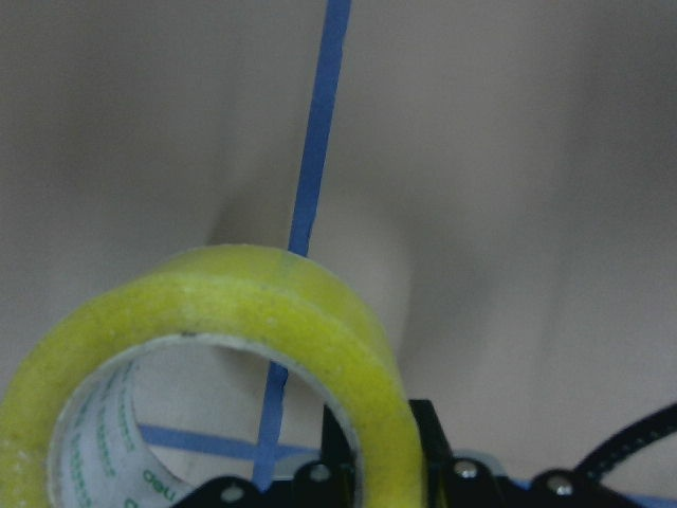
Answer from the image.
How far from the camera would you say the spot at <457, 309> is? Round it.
The camera is 22 centimetres from the spot at <457, 309>.
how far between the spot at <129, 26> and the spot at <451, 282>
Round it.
Somewhere around 18 centimetres.
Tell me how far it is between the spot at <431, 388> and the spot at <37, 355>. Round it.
Around 17 centimetres, point to point.
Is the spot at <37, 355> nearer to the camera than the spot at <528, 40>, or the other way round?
The spot at <37, 355> is nearer.
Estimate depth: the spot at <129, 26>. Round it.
Roughly 21 centimetres from the viewpoint.
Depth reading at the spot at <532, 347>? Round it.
23 centimetres, roughly.
